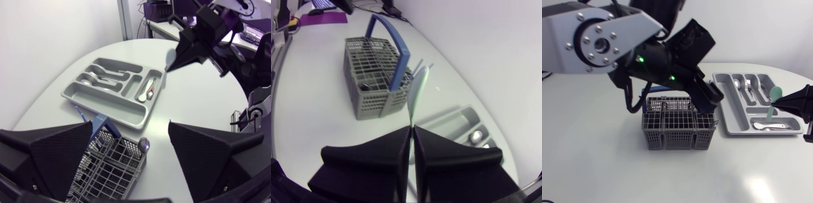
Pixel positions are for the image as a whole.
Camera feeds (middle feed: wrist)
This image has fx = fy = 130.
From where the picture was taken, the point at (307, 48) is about 0.388 metres away.
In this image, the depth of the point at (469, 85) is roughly 0.684 metres.
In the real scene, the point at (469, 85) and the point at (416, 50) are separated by 0.366 metres, point to point.
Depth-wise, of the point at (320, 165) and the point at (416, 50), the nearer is the point at (320, 165).
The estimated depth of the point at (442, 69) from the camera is 0.667 metres.
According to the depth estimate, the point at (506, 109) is 0.521 metres from the camera.
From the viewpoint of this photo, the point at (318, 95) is 0.311 metres away.
